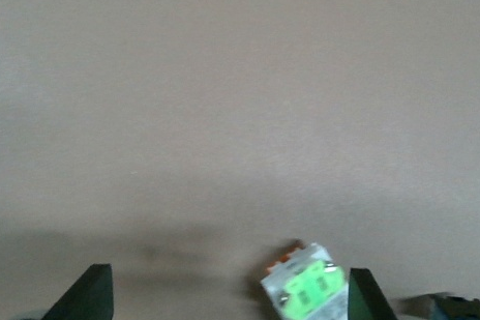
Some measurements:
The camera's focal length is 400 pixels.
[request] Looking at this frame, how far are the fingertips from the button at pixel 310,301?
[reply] Measured at the fingertips, my distance to the button at pixel 310,301 is 5.4 centimetres.
